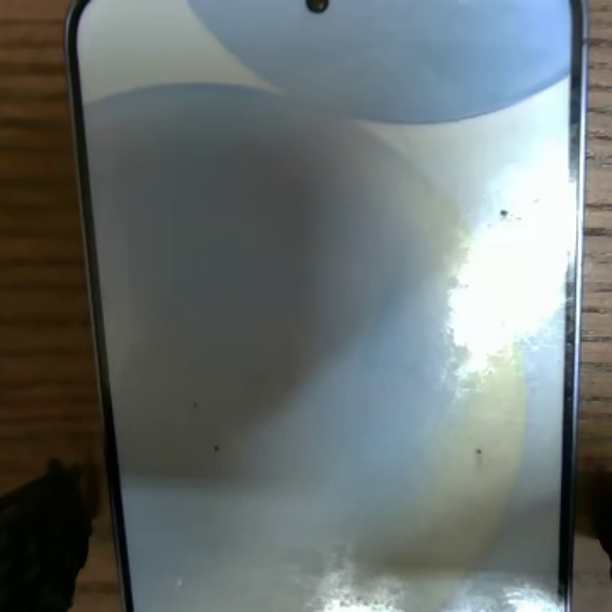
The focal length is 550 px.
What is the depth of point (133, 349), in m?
0.085
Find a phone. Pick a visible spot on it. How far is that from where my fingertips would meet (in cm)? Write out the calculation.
Where the fingertips would meet: pixel (345, 502), depth ≈ 9.5 cm
Phone: pixel (328, 145), depth ≈ 7.9 cm
Forward = object depth - fingertip depth = 7.9 - 9.5 = -1.6 cm
Right of the fingertips ≈ -0.2 cm
Down from the fingertips ≈ -5.7 cm
Total distance = sqrt(forward^2 + right^2 + down^2) = sqrt((-1.6)^2 + (-0.2)^2 + (-5.7)^2) = 5.9 cm
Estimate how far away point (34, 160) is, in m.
0.094
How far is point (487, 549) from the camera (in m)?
0.088
